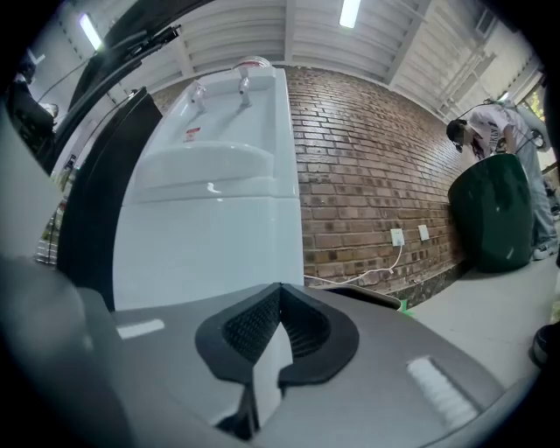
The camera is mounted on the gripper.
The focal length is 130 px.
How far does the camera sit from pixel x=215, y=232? roughly 13.1 centimetres
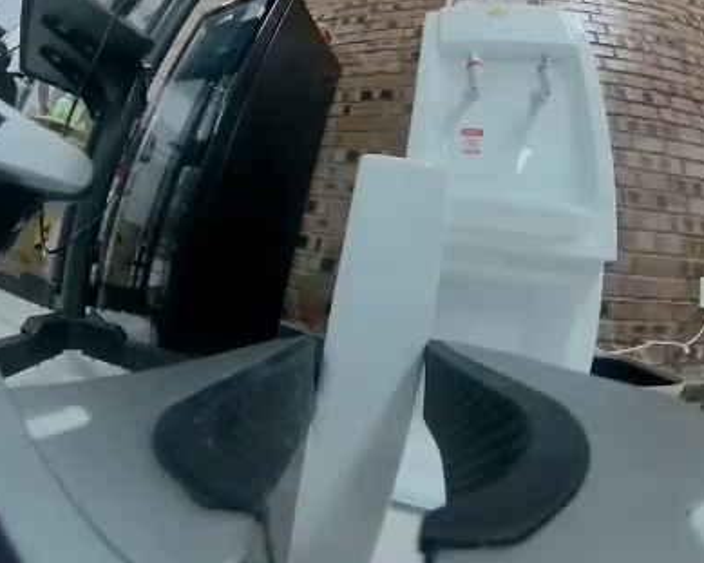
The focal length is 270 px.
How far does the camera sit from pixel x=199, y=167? roughly 45.4 centimetres
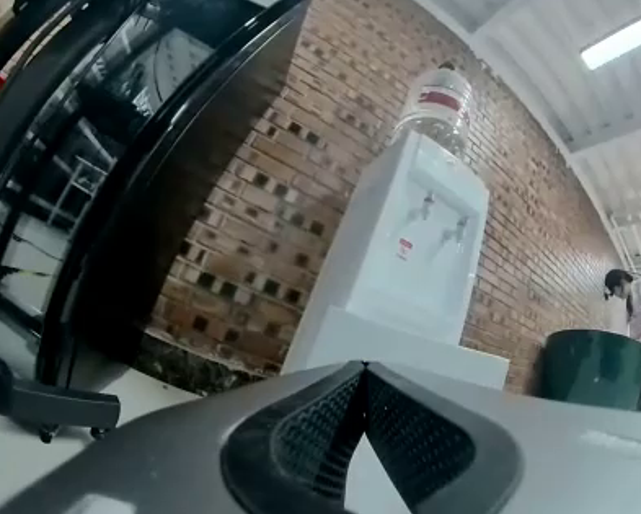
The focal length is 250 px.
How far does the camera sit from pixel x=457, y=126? roughly 59.7 centimetres
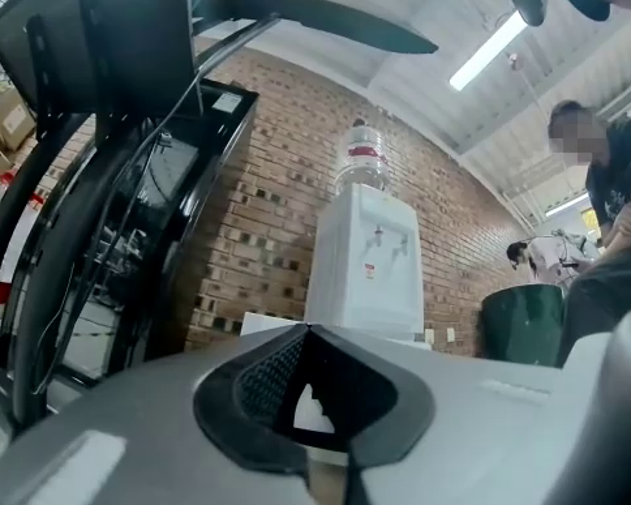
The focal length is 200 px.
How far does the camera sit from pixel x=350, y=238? roughly 53.0 centimetres
